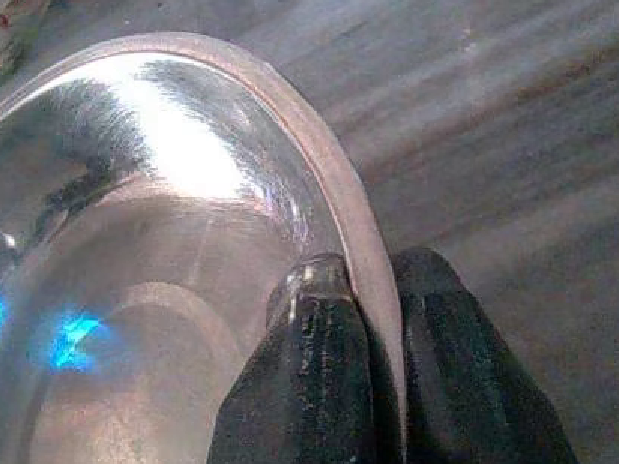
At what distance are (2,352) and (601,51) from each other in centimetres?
18.4

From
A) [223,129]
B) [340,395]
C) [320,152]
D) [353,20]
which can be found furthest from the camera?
[353,20]

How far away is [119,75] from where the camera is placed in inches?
5.55

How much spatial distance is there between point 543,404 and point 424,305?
0.02 m

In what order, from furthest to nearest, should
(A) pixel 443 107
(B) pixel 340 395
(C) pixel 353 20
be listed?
(C) pixel 353 20 > (A) pixel 443 107 > (B) pixel 340 395

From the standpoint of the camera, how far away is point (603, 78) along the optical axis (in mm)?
157

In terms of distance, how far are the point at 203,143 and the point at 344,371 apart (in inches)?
3.57

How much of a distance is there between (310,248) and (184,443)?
51 mm

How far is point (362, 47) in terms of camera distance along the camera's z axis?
0.23 meters

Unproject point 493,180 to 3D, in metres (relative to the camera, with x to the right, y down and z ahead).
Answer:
(0.047, -0.013, 0.155)

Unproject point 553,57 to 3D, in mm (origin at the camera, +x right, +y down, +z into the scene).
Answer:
(69, -49, 171)

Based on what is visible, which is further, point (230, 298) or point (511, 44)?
point (511, 44)

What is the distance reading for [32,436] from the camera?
0.519 ft

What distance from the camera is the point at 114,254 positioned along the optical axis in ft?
0.54

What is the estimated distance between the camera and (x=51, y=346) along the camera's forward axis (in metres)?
0.17

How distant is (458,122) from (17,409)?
5.71 inches

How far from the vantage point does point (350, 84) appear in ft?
0.70

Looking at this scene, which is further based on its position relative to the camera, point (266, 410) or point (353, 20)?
point (353, 20)

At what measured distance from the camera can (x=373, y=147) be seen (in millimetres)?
184

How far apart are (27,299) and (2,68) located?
0.877ft

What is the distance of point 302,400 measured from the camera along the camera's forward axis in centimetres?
6.2

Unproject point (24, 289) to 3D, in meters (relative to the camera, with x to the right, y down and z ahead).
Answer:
(-0.080, 0.016, 0.173)
